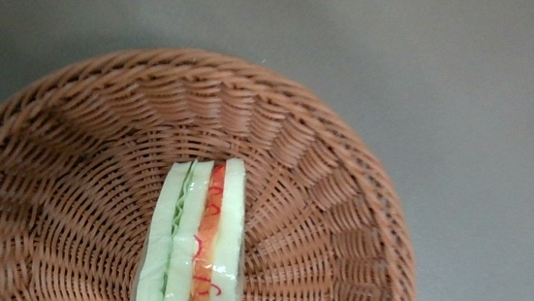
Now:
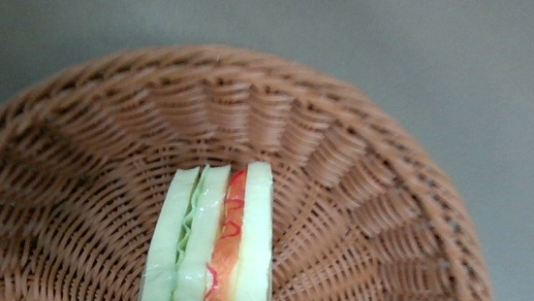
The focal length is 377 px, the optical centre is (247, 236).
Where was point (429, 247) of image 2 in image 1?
[366, 218]
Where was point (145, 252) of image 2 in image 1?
[136, 220]
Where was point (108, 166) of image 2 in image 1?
[103, 145]
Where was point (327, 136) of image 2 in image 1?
[284, 125]
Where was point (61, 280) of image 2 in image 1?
[63, 241]
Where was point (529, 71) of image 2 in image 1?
[461, 75]
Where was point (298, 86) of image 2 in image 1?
[259, 85]
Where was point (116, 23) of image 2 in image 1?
[112, 23]
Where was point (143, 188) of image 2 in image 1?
[134, 165]
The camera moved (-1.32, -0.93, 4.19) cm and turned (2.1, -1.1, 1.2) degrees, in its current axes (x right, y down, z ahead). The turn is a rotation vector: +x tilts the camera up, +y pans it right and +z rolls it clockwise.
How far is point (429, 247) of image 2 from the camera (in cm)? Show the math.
In image 1: (366, 218)
Lens distortion: small
Without the rotation = (366, 218) rotated by (-2.1, 1.1, -1.2) degrees = (374, 229)
Disparity in x = 374 - 429 = -55 px
Pixels from centre = 374 - 247 = 127 px
Depth = (focal length × move right - pixels from centre × move ahead) / disparity = (377 × (-1.32) - 127 × 4.19) / (-55) = (-497.64 - 532.13) / (-55) = -1029.77 / (-55) = 18.7 cm
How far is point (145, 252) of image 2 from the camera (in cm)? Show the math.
In image 1: (136, 220)
Lens distortion: small
Without the rotation = (136, 220) rotated by (-2.1, 1.1, -1.2) degrees = (144, 236)
Disparity in y = 236 - 252 = -16 px
Pixels from centre = 236 - 236 = 0 px
Depth = (focal length × move down - pixels from centre × move ahead) / disparity = (377 × (-0.93) - 0 × 4.19) / (-16) = (-350.61 - 0) / (-16) = -350.61 / (-16) = 21.9 cm
